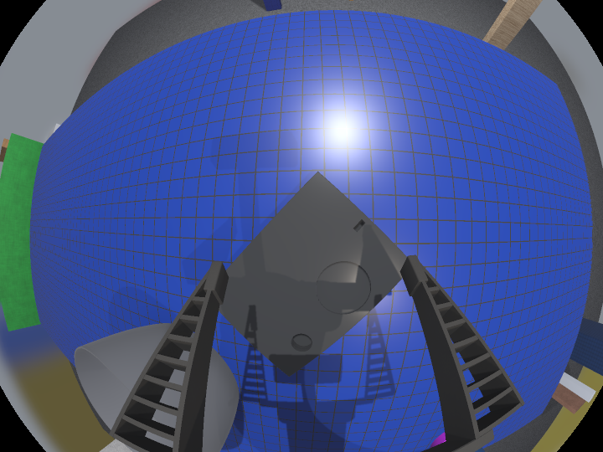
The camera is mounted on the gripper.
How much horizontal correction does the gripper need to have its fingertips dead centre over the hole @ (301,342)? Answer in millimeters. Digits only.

85

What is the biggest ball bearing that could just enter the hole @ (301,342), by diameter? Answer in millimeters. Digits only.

20

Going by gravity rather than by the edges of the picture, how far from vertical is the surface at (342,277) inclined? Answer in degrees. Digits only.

90

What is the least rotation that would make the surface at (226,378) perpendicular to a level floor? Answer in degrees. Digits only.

11

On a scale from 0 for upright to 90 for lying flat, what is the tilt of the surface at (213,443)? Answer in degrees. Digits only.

1

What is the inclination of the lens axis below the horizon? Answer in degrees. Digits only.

82

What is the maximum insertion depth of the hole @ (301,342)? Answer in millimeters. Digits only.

12

